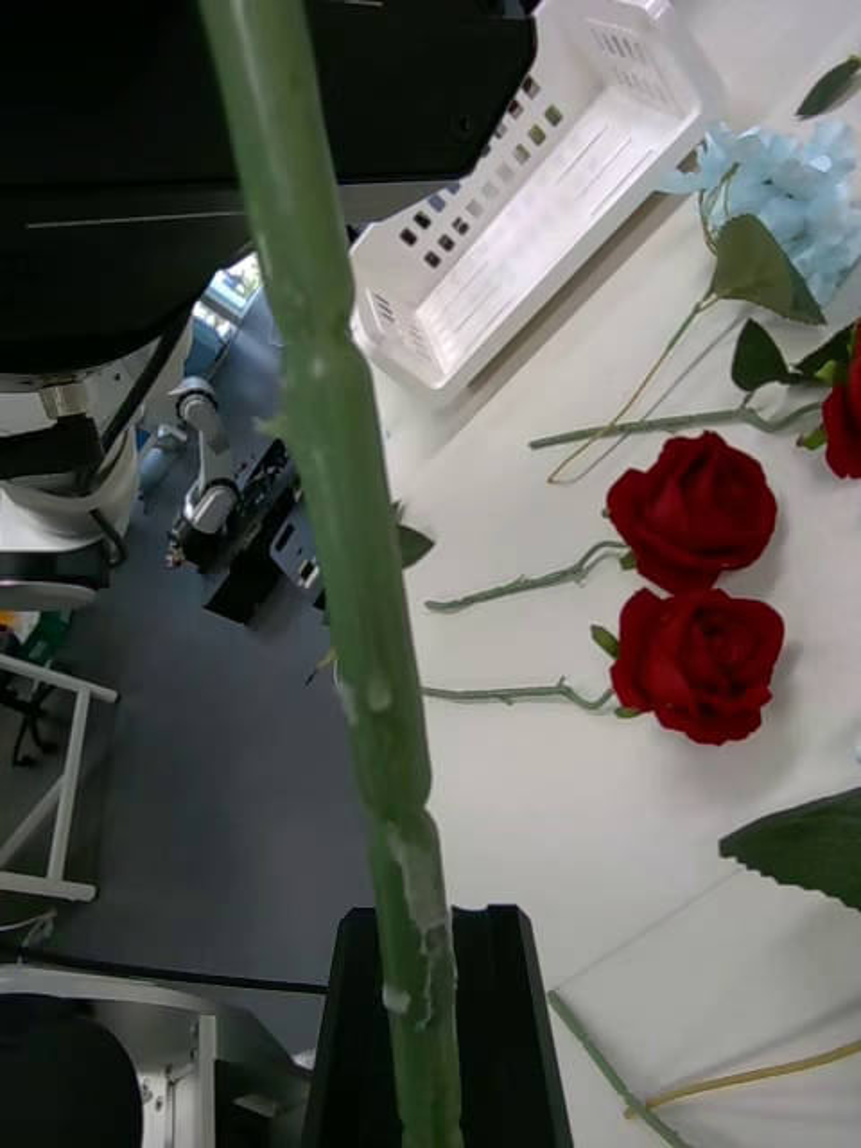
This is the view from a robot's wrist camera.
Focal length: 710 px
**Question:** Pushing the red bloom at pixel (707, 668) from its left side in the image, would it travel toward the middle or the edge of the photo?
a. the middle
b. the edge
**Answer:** b. the edge

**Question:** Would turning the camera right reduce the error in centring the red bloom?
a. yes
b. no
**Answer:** a. yes

